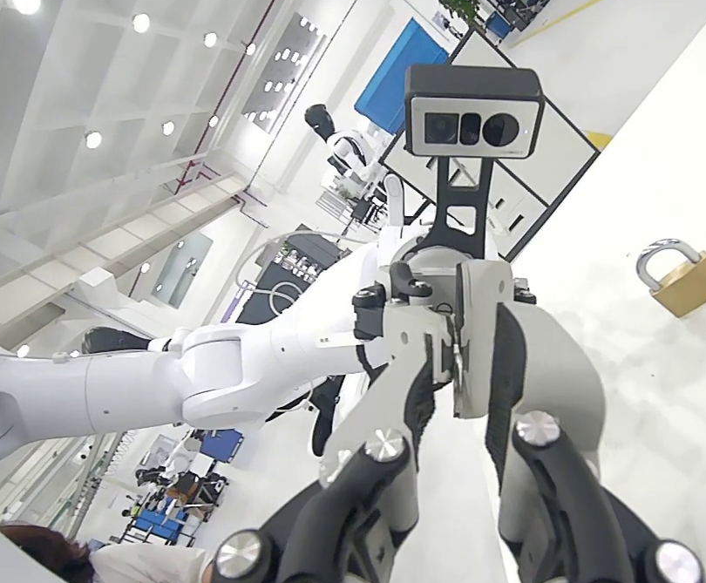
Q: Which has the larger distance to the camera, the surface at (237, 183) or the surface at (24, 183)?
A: The surface at (237, 183)
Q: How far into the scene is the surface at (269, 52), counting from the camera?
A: 5.9 meters
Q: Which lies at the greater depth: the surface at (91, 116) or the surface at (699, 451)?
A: The surface at (91, 116)
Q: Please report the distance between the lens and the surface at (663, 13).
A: 2.3 meters
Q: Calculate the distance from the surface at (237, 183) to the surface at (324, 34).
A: 2.3 meters
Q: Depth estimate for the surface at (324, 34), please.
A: 5.9 meters
